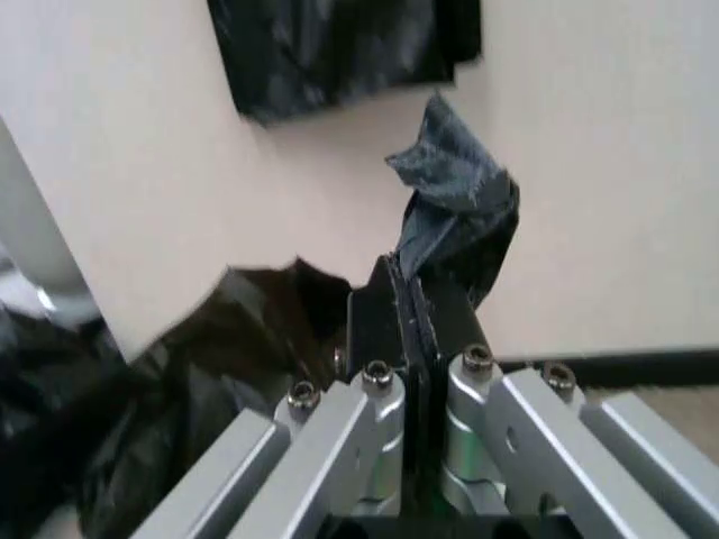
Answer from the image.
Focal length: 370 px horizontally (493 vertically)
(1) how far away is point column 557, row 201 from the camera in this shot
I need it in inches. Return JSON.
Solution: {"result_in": 18.3}
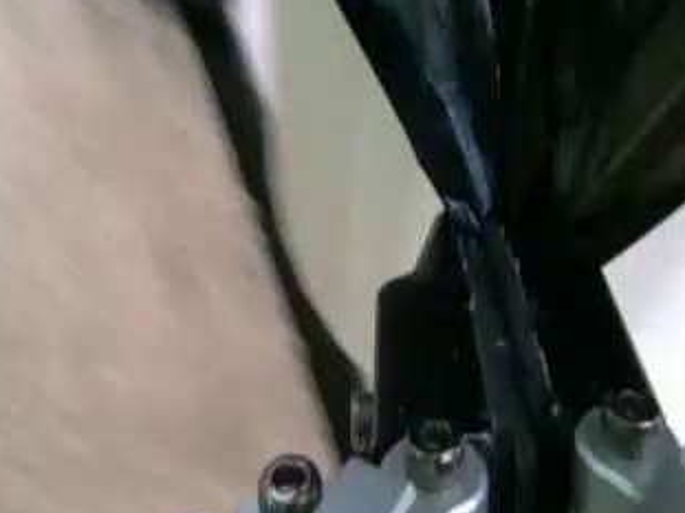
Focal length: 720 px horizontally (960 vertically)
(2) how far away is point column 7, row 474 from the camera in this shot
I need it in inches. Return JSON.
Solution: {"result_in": 14.4}
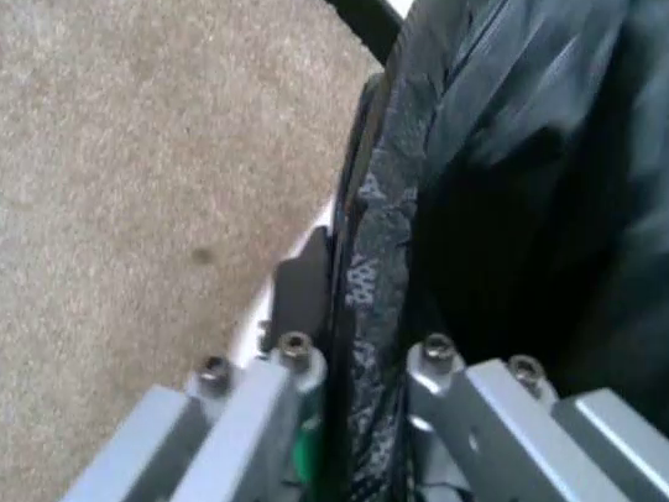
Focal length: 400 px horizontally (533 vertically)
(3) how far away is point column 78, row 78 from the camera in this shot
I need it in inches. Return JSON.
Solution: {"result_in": 11.8}
